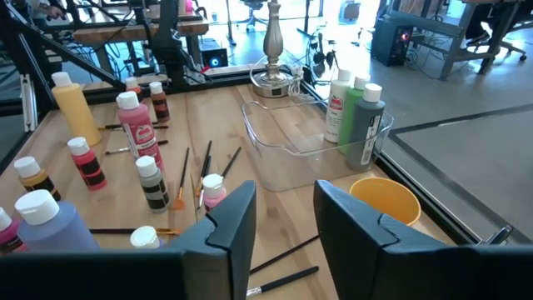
Prompt: To give the white cap at <36, 205> more sideways clearance from the green paint bottle at <354, 95>, which way should the white cap at <36, 205> be slid in the image, right or left?
Response: left

Prompt: A stop to keep the green paint bottle at <354, 95> from being dragged toward the gripper should go on which side of the green paint bottle at <354, 95>, right or left, in the camera's view?
Response: left

Prompt: If a detector's box for the grey bottle at <371, 105> landed squarely on the blue bottle at <52, 228>, is the box displaced to the left or right of where it belongs?
Response: left

Prompt: First claim: the white cap at <36, 205> is nearer the camera than the green paint bottle at <354, 95>. Second claim: the green paint bottle at <354, 95> is nearer the camera than the white cap at <36, 205>. Which is false, the second claim or the first claim?
Response: the second claim

Prompt: Which of the green paint bottle at <354, 95> or the blue bottle at <52, 228> could the wrist camera touch with a longer straight move?
Response: the green paint bottle

Prompt: If the photo were rotated 90 degrees counterclockwise, would the white cap at <36, 205> appear below or above the grey bottle at <371, 105>?
Response: below

